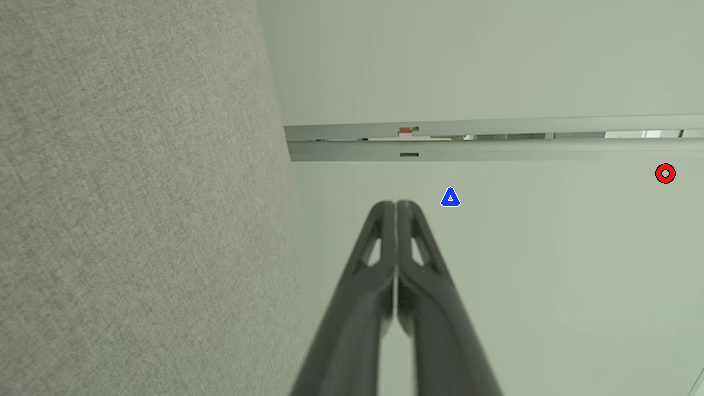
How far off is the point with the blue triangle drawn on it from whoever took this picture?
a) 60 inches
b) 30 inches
b) 30 inches

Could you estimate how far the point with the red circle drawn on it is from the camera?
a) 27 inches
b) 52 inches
a) 27 inches

